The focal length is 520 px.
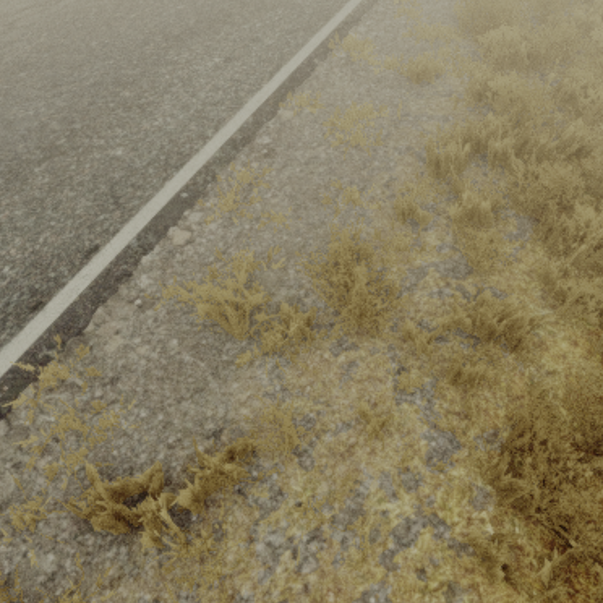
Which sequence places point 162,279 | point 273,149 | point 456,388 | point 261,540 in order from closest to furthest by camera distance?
point 261,540
point 456,388
point 162,279
point 273,149

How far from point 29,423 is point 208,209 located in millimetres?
2447

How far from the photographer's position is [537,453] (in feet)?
10.6

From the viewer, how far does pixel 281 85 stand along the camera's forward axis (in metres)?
6.70

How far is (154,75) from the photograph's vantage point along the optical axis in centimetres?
702

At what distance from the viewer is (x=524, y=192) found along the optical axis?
4689mm

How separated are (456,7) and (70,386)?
23.3ft

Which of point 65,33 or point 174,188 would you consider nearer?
point 174,188

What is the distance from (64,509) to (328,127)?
462 cm

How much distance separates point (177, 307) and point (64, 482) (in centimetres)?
149

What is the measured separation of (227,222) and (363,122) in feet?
7.32

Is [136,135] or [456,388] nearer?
[456,388]

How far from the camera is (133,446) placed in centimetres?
401

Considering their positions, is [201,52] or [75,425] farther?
[201,52]

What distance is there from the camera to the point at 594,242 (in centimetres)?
408

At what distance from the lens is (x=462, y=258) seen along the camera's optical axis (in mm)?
4641

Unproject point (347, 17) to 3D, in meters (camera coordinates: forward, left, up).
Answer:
(7.84, -0.75, 4.61)

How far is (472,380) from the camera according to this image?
3808mm

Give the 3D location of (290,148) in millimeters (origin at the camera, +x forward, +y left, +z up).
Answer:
(6009, 108, 1833)

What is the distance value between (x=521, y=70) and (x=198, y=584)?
6.73m

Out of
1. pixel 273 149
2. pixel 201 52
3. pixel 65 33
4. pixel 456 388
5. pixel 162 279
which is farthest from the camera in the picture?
pixel 65 33

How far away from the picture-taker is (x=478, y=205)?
470 cm

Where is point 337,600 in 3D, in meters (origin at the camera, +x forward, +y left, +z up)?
(3.23, -0.24, -1.69)
